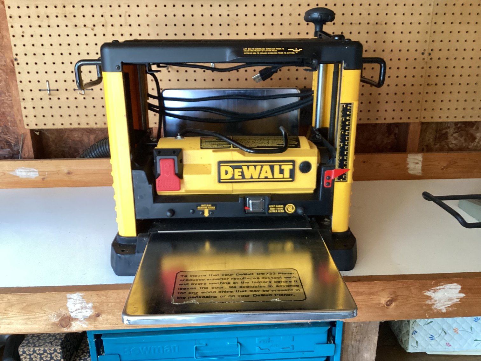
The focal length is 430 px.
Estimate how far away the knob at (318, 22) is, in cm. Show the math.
Endpoints: (303, 17), (334, 17)
Real span ≈ 6.0 cm
Span in the image = 334 − 303 = 31 px
Depth = focal length × real span ÷ span in the image = 430 × 6.0 ÷ 31 = 83.2 cm
